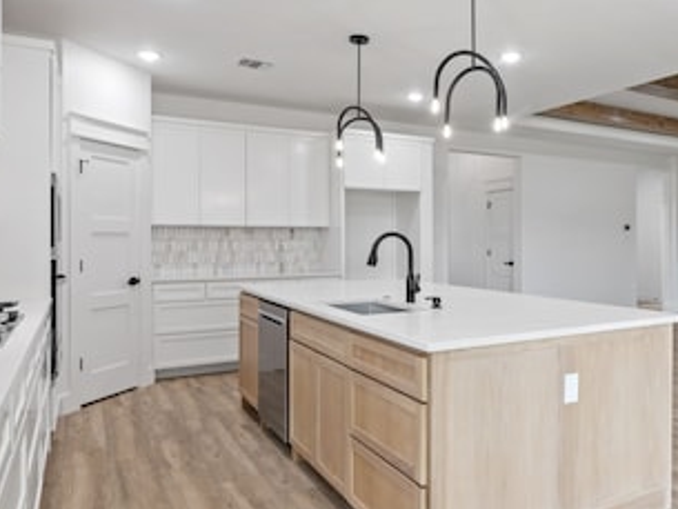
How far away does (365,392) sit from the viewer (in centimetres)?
242

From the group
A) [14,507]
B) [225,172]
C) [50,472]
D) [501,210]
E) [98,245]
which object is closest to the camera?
[14,507]

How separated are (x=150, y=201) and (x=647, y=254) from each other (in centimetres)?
878

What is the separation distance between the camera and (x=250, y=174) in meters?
5.63

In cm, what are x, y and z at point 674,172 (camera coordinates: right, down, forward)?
(526, -129, 852)

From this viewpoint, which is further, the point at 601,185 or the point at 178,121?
the point at 601,185

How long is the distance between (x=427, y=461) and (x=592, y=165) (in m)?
7.00

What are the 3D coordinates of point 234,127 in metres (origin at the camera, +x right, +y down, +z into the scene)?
(-0.89, -1.15, 5.57)

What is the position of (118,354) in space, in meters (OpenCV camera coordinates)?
(-1.62, 0.75, 4.90)

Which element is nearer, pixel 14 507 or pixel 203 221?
pixel 14 507

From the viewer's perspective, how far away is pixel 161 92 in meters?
5.72

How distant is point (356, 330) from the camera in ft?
8.06

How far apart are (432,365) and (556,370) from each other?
0.55 meters

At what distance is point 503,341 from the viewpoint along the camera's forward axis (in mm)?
2025

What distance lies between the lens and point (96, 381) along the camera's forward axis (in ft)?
15.4

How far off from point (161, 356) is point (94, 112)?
2.04 m

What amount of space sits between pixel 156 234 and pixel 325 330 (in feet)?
10.7

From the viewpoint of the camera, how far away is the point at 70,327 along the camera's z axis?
4.45 m

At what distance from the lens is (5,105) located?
381 cm

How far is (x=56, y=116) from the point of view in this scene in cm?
398

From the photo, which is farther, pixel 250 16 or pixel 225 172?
pixel 225 172

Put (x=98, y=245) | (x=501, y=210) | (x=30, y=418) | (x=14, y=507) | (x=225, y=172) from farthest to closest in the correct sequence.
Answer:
(x=501, y=210) → (x=225, y=172) → (x=98, y=245) → (x=30, y=418) → (x=14, y=507)

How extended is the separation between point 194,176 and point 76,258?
4.27 ft
